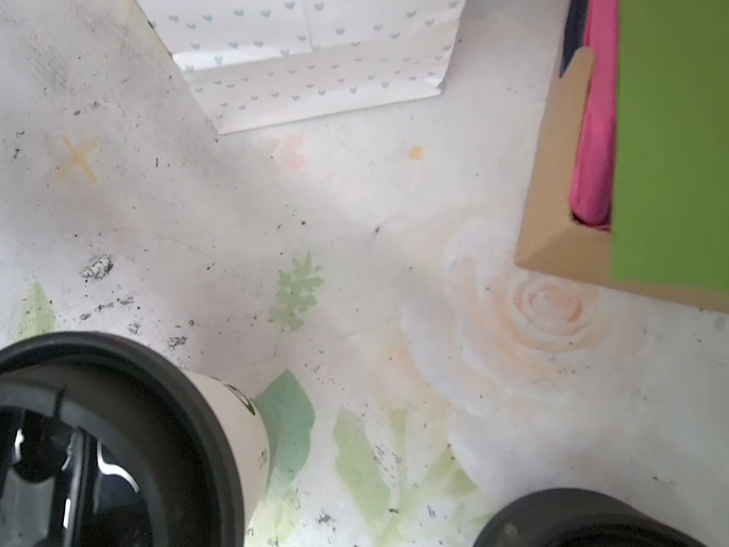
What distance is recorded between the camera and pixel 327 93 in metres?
0.219

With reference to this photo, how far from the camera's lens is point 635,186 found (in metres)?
0.166

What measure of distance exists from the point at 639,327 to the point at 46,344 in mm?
223

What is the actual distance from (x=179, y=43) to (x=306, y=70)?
5.2 cm

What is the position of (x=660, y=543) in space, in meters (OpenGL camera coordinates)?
(0.095, -0.083, -0.169)

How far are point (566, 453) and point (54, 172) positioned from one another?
28.2 centimetres

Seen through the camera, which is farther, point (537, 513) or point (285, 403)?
point (285, 403)

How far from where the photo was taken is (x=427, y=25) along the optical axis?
0.183 metres

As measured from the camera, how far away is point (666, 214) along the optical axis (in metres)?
0.164

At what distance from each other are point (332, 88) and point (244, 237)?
3.01 inches

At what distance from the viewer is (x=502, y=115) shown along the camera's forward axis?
0.770 ft

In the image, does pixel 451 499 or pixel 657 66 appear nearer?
pixel 657 66

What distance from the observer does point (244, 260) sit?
22.3 cm

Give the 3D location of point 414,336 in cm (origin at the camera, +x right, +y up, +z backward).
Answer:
(2.0, -2.8, -21.7)

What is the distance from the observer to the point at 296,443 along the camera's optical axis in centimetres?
20.9

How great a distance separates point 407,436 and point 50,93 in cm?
25.7

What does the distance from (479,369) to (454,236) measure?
57 millimetres

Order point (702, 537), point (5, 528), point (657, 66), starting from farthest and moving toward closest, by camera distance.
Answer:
point (702, 537) → point (657, 66) → point (5, 528)

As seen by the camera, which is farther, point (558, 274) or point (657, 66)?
point (558, 274)

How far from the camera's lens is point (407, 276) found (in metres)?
0.222

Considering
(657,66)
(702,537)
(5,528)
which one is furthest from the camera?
(702,537)

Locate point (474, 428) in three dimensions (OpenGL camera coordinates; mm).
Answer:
(45, -63, -210)

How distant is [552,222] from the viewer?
17.9cm
